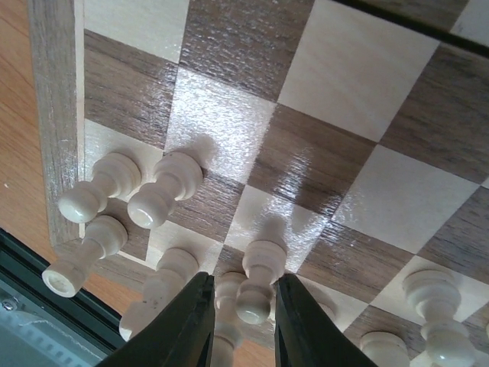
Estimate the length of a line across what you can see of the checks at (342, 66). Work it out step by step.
Physical size: about 3.0 cm
Opposite edges: (297, 49), (408, 92)
Size in pixels = sqrt((408 - 297)^2 + (92 - 49)^2) = 119 px
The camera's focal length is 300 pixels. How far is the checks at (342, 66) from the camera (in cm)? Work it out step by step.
Distance = focal length * physical size / size in pixels = 300 * 3.0 / 119 = 7.6 cm
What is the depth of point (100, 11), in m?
0.084
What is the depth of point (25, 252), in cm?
20.9
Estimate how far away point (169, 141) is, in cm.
10.1
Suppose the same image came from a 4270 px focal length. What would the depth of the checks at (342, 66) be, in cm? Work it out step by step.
Distance = focal length * physical size / size in pixels = 4270 * 3.0 / 119 = 107.6 cm
